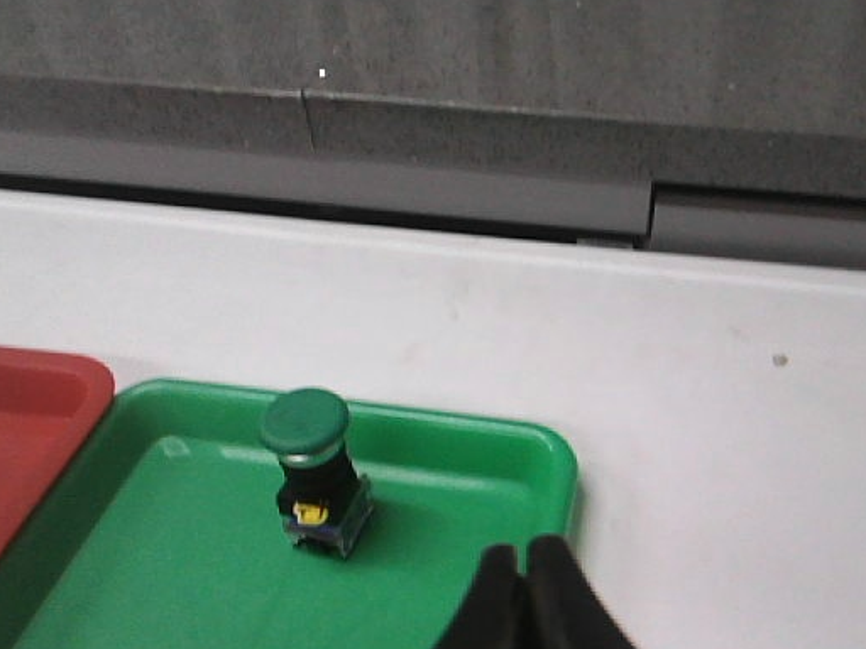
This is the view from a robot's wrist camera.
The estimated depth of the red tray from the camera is 0.459 meters.
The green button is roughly 0.037 meters across.
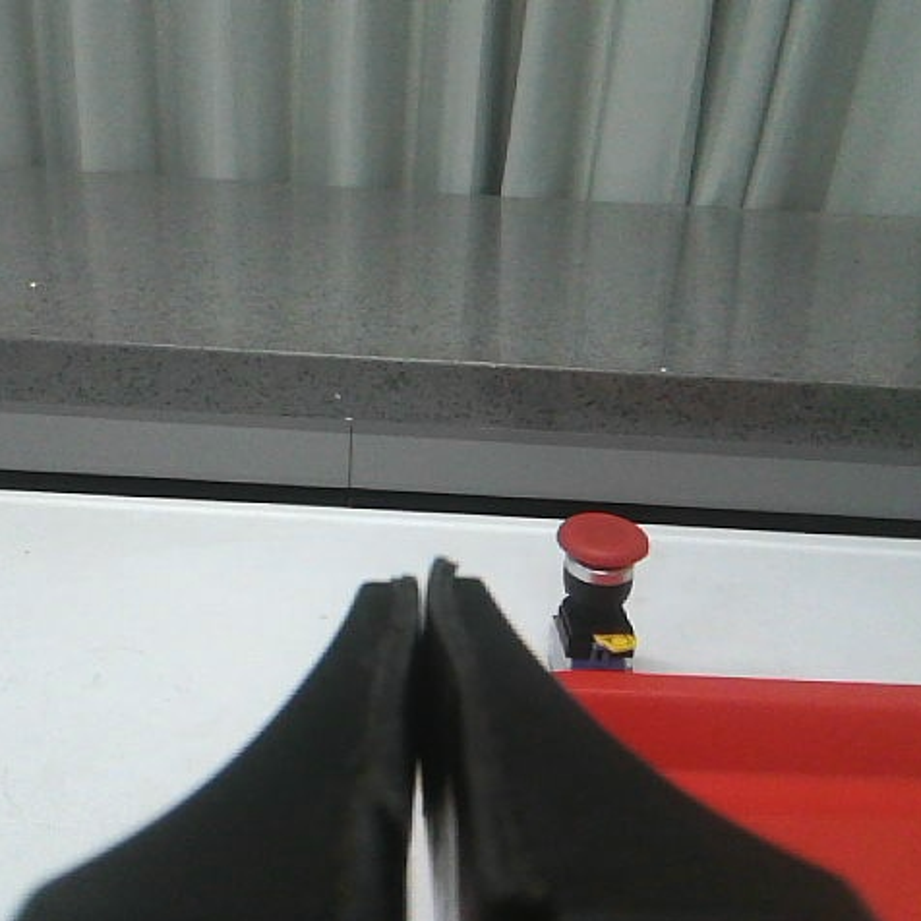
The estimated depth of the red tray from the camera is 0.375 meters.
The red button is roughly 0.037 meters across.
